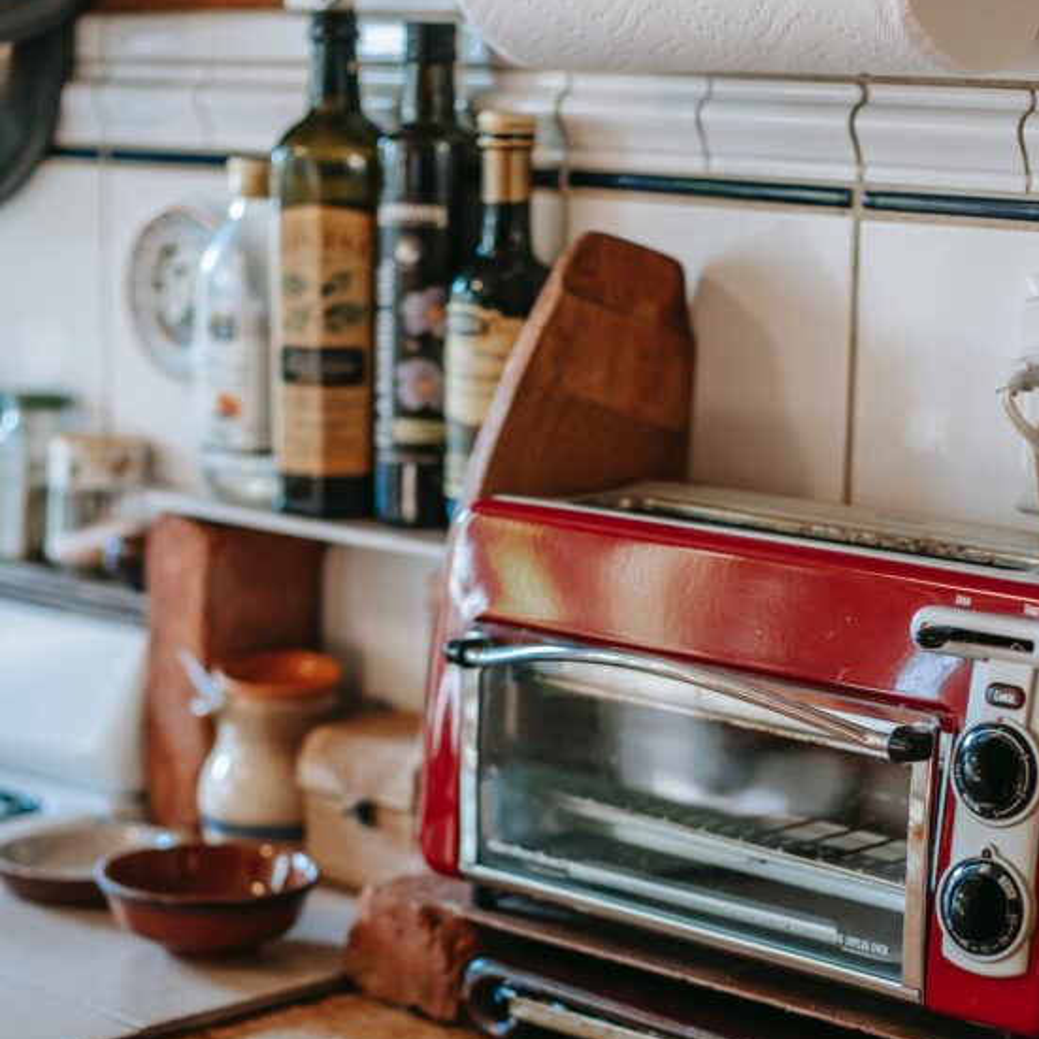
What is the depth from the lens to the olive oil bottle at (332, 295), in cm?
174.6
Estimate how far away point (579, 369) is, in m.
1.576
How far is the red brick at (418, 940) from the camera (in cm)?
155.2
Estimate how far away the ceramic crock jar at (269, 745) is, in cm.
185.4
